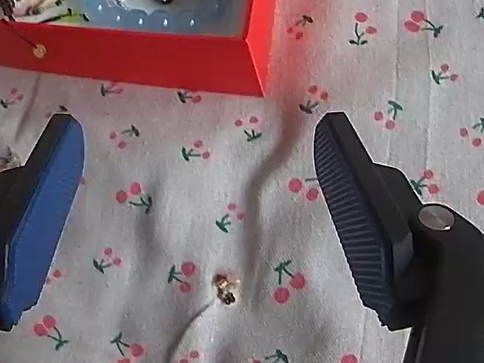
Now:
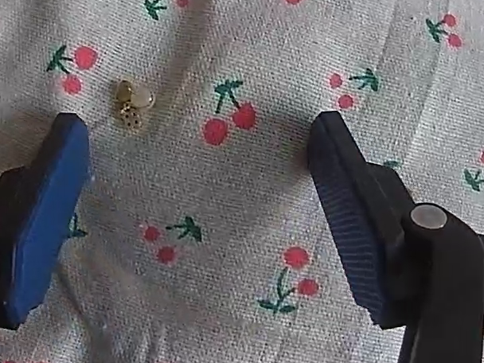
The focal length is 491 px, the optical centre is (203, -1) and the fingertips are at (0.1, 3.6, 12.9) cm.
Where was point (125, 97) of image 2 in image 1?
[221, 285]
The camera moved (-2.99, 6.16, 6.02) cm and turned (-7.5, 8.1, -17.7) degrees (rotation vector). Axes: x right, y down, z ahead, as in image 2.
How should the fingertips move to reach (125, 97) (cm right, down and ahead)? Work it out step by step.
Same point in image 1: (221, 285)
Lens distortion: too large to triangulate
Depth ≈ 12.2 cm
Right of the camera = (x - centre x) · depth / focal length = (125 - 203) · 12.2 / 491 = -1.9 cm
Down from the camera = (y - centre y) · depth / focal length = (97 - (-1)) · 12.2 / 491 = 2.4 cm
Offset = (right, down, depth) - fingertips = (-1.9, 2.4, 12.2) - (0.1, 3.6, 12.9) = (-2.0, -1.2, -0.7) cm
Would the fingertips close on that exact spot? maybe
